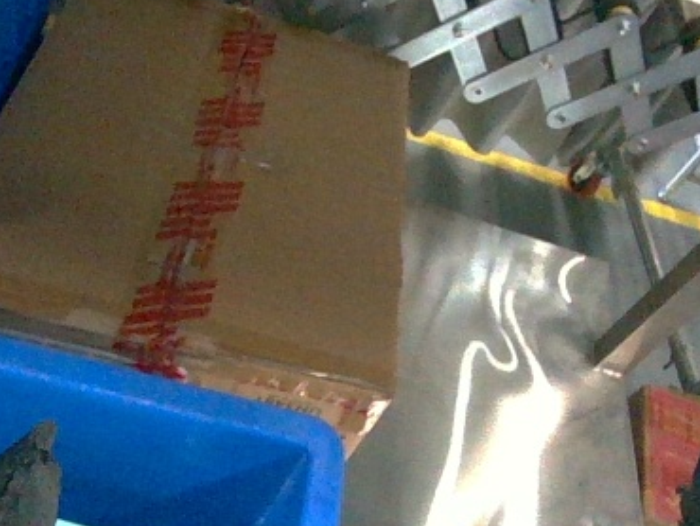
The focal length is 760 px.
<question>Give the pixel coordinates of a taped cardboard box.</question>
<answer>(195,197)</answer>
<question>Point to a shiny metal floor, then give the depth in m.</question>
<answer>(521,368), 0.908 m</answer>
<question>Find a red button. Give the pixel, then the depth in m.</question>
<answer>Not found</answer>
